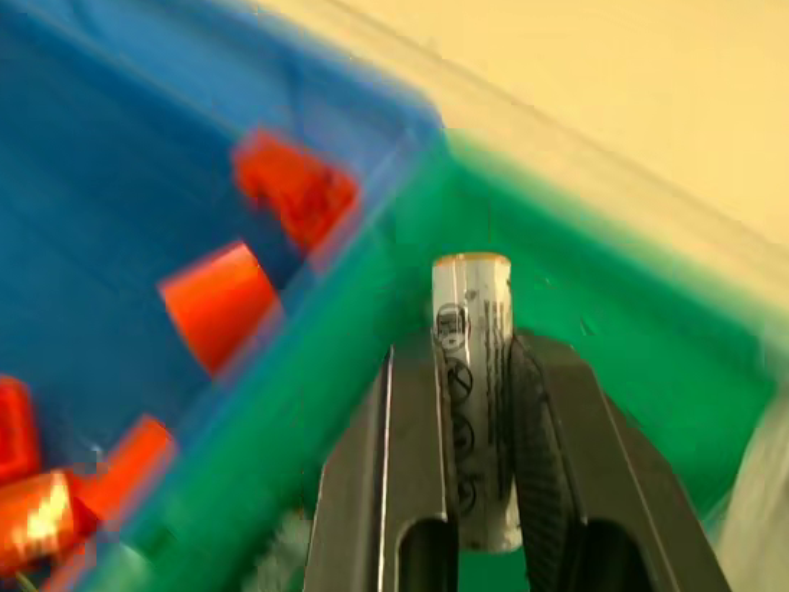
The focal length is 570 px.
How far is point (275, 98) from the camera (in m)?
0.19
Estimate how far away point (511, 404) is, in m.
0.09
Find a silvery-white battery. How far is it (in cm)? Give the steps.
Location: (471, 283)
Edges: (470, 253), (484, 550)
Apparent size = √((484 − 470)² + (550 − 253)²) = 297 px
Real size ≈ 4.7 cm
Distance = focal length × real size ÷ apparent size = 570 × 4.7 ÷ 297 = 9.0 cm
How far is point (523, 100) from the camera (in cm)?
23.6
